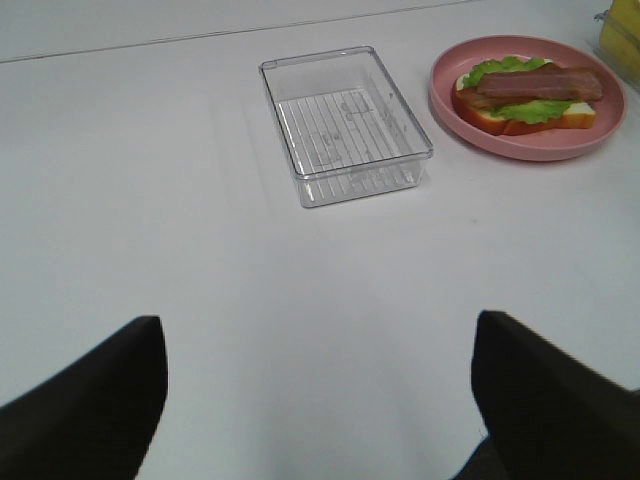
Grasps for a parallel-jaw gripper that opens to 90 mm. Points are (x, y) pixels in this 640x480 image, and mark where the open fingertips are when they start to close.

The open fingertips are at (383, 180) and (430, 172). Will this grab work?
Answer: No

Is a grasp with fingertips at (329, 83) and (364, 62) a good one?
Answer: No

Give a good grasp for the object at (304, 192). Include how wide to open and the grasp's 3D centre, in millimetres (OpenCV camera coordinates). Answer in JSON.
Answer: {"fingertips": [[370, 121], [420, 116]], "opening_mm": 55, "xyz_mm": [83, -106, 529]}

